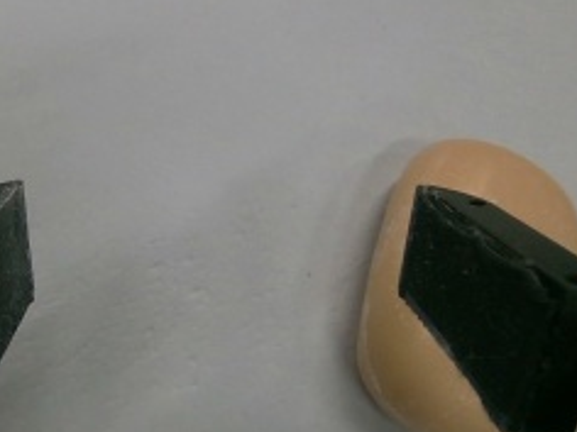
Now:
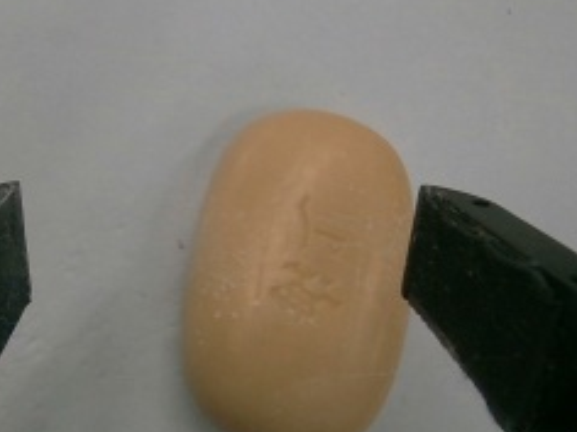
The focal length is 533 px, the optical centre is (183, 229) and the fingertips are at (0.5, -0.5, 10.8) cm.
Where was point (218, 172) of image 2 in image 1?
[400, 186]
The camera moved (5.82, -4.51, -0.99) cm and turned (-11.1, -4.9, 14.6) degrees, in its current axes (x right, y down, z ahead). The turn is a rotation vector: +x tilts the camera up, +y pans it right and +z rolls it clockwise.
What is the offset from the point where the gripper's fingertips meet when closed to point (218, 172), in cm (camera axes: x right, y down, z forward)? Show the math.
Same point in image 1: (400, 186)
Lens distortion: small
Without the rotation = (400, 186) rotated by (11.1, 4.9, -14.6) degrees = (433, 11)
Disparity in x = 433 - 218 = 215 px
Pixels from centre = 433 - 183 = 250 px
Depth = (focal length * move right - pixels from centre * move ahead) / disparity = (533 * 5.82 - 250 * (-0.99)) / 215 = (3102.06 - (-247.5)) / 215 = 3349.56 / 215 = 15.6 cm
Right of the camera = (x - centre x) * depth / focal length = (218 - 183) * 15.6 / 533 = 1.0 cm
Down from the camera = (y - centre y) * depth / focal length = (172 - 229) * 15.6 / 533 = -1.7 cm
From the fingertips = (right, down, depth) - fingertips = (1.0, -1.7, 15.6) - (0.5, -0.5, 10.8) = (0.5, -1.2, 4.8) cm
Between the fingers? no
